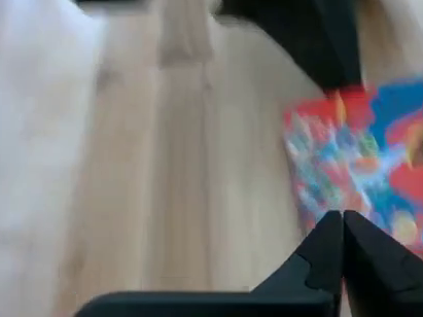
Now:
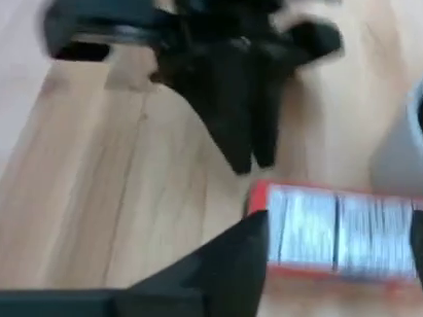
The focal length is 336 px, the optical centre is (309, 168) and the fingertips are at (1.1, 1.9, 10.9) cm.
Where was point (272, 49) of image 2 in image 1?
out of view
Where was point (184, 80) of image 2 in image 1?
[255, 4]
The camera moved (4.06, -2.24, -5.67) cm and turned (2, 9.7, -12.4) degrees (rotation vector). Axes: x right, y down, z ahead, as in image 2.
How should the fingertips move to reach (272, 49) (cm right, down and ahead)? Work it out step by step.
Match in image 1: out of view, so can't triangulate
Estimated depth ~ 21.1 cm
Right of the camera = (x - centre x) * depth / focal length = (272 - 309) * 21.1 / 336 = -2.3 cm
Down from the camera = (y - centre y) * depth / focal length = (49 - 168) * 21.1 / 336 = -7.5 cm
From the fingertips = (right, down, depth) - fingertips = (-2.3, -7.5, 21.1) - (1.1, 1.9, 10.9) = (-3.4, -9.4, 10.2) cm
Between the fingers? no
